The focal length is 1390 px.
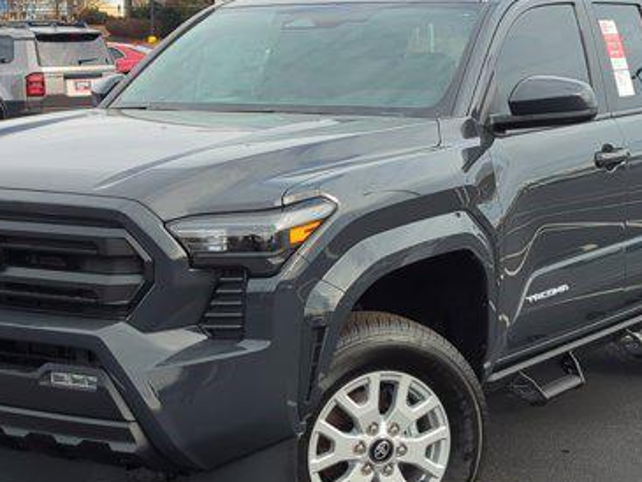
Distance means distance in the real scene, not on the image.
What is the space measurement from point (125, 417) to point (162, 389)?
13 centimetres

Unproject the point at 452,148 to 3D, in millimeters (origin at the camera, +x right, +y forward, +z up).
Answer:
(448, 4741, 314)

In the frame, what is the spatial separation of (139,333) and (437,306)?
138 cm

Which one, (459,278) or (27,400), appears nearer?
(27,400)

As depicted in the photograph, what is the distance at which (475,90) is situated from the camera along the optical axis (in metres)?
5.03

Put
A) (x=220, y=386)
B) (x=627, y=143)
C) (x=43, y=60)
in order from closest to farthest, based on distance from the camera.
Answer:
1. (x=220, y=386)
2. (x=627, y=143)
3. (x=43, y=60)

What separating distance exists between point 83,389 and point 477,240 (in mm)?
1508

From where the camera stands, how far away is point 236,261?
3.92m

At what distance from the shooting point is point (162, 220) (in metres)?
3.91

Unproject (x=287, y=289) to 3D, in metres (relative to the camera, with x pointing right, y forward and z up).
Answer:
(-0.09, 3.95, -0.14)

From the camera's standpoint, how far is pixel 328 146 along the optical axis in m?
4.42

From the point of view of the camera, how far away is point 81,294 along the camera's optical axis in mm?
3951

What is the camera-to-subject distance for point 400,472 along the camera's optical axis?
445 centimetres

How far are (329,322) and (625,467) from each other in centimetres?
199

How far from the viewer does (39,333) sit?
12.9 feet

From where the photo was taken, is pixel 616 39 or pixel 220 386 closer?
pixel 220 386

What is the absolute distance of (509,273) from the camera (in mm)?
4908

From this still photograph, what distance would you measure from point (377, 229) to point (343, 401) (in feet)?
1.78

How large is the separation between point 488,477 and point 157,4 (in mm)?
76046

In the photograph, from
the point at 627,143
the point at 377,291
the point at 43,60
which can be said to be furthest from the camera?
the point at 43,60

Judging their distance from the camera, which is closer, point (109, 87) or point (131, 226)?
point (131, 226)

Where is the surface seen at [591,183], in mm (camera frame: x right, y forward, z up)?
(1055, 5430, 222)

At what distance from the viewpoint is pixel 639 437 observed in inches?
235
